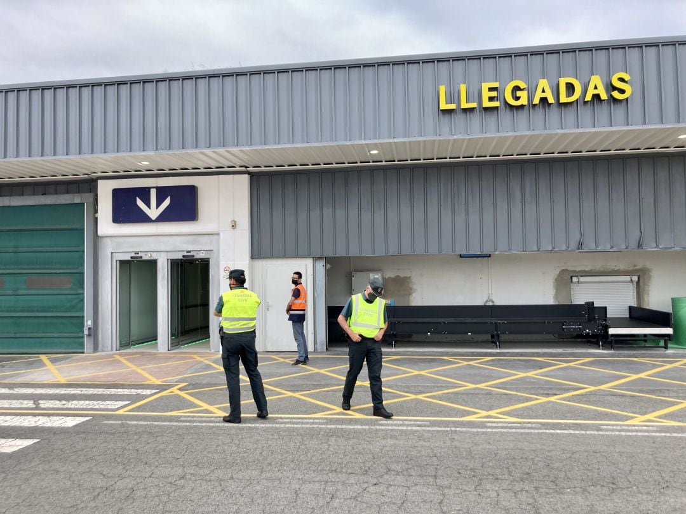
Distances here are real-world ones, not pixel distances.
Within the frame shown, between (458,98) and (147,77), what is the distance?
22.5 ft

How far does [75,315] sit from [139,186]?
3718 mm

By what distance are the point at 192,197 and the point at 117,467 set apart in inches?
313

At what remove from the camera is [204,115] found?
10.1 metres

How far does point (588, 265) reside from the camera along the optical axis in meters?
12.9

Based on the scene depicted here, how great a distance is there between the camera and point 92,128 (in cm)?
1039

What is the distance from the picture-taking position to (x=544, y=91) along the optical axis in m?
9.31

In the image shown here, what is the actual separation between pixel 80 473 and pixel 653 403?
7.13 metres

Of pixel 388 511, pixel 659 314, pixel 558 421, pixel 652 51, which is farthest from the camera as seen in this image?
pixel 659 314

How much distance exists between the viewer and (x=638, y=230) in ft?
35.1

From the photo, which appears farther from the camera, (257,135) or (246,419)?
(257,135)

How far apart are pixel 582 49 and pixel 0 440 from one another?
11514 millimetres

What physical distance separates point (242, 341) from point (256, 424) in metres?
1.03

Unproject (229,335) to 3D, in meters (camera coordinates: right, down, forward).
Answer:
(-1.43, 0.99, 5.82)

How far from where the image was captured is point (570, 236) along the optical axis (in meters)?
10.9

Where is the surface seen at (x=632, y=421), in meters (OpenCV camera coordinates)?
(3.57, 2.02, 5.69)

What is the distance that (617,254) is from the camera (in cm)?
1276

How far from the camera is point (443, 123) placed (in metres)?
9.56

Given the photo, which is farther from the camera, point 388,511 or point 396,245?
point 396,245

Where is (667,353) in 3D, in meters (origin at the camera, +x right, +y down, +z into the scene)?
(7.35, 2.20, 10.48)

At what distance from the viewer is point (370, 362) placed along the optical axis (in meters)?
6.02

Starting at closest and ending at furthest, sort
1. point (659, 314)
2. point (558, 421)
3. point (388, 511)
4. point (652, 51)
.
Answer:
point (388, 511) < point (558, 421) < point (652, 51) < point (659, 314)

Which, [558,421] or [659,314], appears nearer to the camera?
[558,421]
